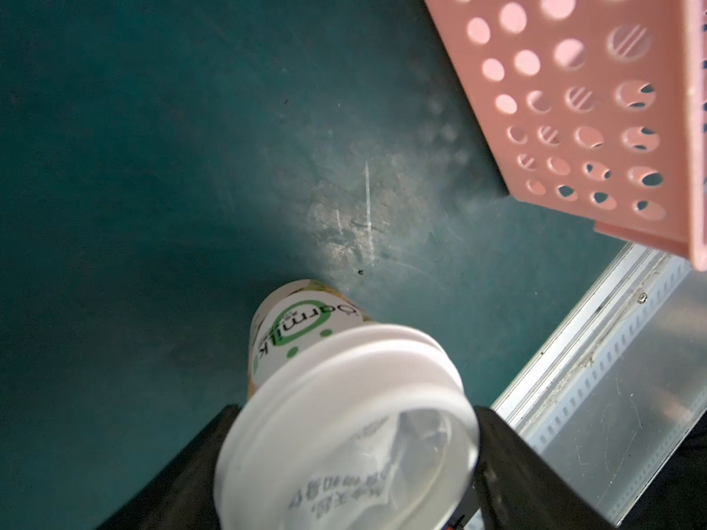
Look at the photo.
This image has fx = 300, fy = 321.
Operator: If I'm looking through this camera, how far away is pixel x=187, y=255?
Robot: 11.2 centimeters
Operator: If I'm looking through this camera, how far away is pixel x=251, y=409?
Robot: 6.7 centimeters
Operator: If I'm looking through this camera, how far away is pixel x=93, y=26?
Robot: 8.3 centimeters
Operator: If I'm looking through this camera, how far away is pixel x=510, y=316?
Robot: 20.5 centimeters
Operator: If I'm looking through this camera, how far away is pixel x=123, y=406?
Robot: 12.1 centimeters
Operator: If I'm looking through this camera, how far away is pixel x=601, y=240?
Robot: 22.1 centimeters
